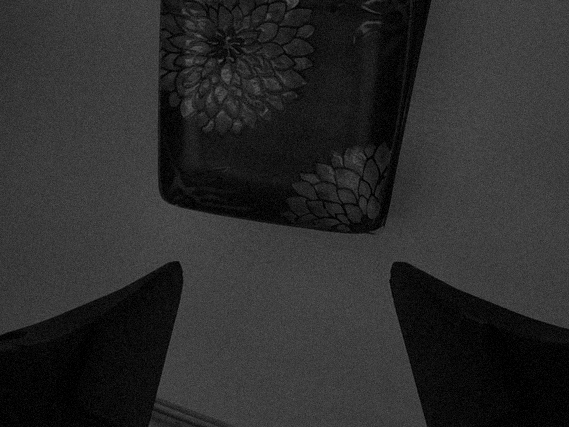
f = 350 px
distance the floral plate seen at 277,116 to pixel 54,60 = 28.4 centimeters
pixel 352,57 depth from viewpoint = 25.4 centimeters
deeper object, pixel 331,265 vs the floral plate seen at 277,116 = pixel 331,265
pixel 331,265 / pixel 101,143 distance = 28.7 centimeters
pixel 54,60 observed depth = 38.5 centimeters
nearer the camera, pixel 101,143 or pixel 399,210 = pixel 399,210
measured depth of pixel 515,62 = 28.3 centimeters
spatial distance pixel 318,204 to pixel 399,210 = 9.7 centimeters
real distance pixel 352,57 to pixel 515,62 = 14.3 centimeters
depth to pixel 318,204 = 27.6 centimeters
